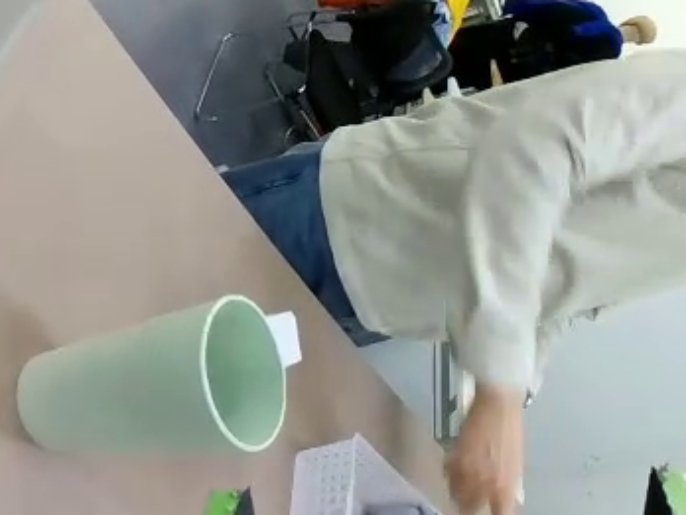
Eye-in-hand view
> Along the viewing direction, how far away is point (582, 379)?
333.0 cm
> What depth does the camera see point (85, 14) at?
56.8 cm
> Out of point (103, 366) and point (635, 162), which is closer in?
point (103, 366)
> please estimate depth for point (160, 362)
36.6 cm
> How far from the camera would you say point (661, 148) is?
78.3 cm
